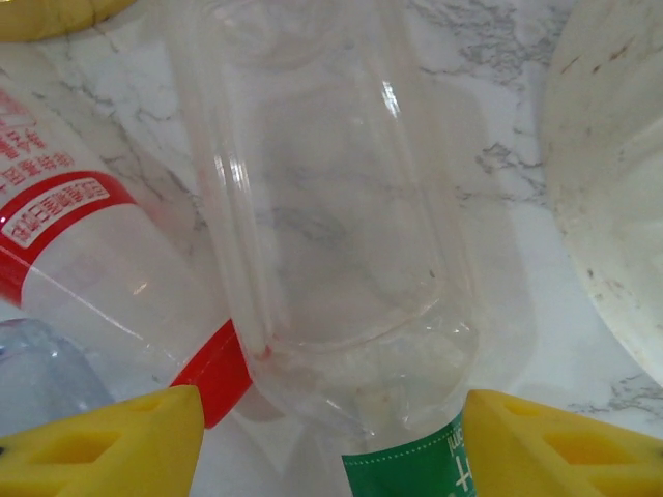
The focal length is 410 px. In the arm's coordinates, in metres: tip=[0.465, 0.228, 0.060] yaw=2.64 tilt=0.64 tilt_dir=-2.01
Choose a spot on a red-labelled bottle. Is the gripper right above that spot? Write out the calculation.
Red-labelled bottle: pixel (84, 238)
Where the gripper would land: (340, 387)
Offset right in the image ≈ -0.065 m
Offset up in the image ≈ 0.041 m
Image right, in the arm's axes = (cos(yaw), sin(yaw)) = (cos(2.64), sin(2.64)) = (-0.877, 0.481)
Image up, in the arm's axes = (-sin(yaw), cos(yaw)) = (-0.481, -0.877)
Move = offset right * image right + offset up * image up = -0.065 * (-0.877, 0.481) + 0.041 * (-0.481, -0.877) = (0.037, -0.067) m
New position = tip + move = (0.465, 0.228) + (0.037, -0.067) = (0.502, 0.161) m
Length of the move = sqrt(0.037^2 + (-0.067)^2) = 0.077 m
Lined up (within 0.02 m)? 0.077 >= 0.02, so no
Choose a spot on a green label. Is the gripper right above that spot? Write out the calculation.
Green label: pixel (409, 466)
Where the gripper would land: (340, 387)
Offset right in the image ≈ 0.020 m
Offset up in the image ≈ -0.020 m
Image right, in the arm's axes = (cos(yaw), sin(yaw)) = (cos(2.64), sin(2.64)) = (-0.877, 0.481)
Image up, in the arm's axes = (-sin(yaw), cos(yaw)) = (-0.481, -0.877)
Move = offset right * image right + offset up * image up = 0.020 * (-0.877, 0.481) + (-0.020) * (-0.481, -0.877) = (-0.008, 0.027) m
New position = tip + move = (0.465, 0.228) + (-0.008, 0.027) = (0.457, 0.255) m
Length of the move = sqrt((-0.008)^2 + 0.027^2) = 0.028 m
Lined up (within 0.02 m)? 0.028 >= 0.02, so no
